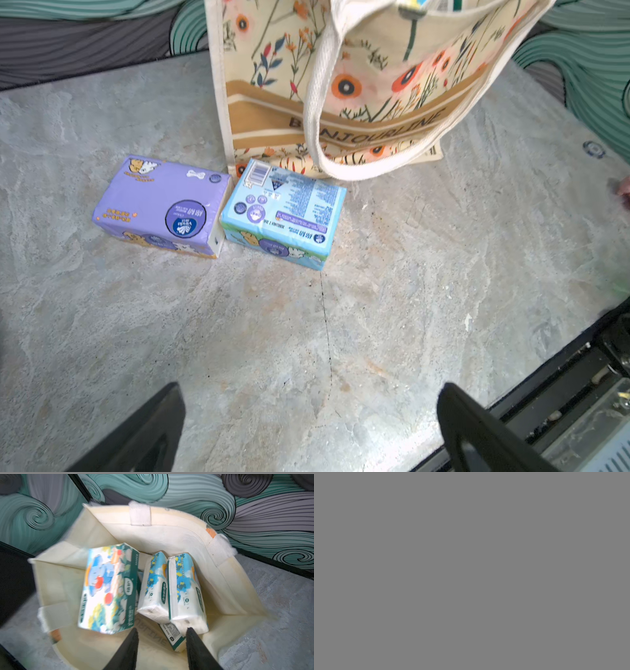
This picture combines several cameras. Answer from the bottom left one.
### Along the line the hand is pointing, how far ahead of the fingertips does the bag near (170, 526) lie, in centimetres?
Approx. 15.8 centimetres.

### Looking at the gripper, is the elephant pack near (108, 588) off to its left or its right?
Left, no doubt.

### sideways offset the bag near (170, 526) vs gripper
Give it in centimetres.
About 1.7 centimetres right, I think.

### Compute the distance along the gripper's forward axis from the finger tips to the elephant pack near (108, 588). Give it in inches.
That'd be 3.5 inches.

